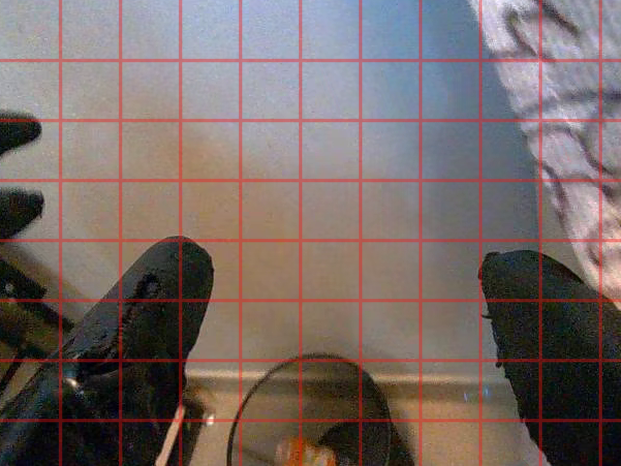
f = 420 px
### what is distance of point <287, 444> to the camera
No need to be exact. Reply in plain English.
The camera is separated from point <287, 444> by 70 cm.

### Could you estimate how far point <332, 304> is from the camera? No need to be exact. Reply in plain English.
Seen from the camera, point <332, 304> lies at a depth of 63 cm.

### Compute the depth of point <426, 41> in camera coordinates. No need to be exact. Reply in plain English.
Seen from the camera, point <426, 41> lies at a depth of 30 cm.

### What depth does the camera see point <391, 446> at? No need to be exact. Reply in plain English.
Point <391, 446> sits 62 cm from the camera.

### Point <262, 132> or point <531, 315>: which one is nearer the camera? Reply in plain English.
When point <262, 132> and point <531, 315> are compared by distance to the camera, the closer is point <531, 315>.

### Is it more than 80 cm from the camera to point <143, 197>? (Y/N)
N.

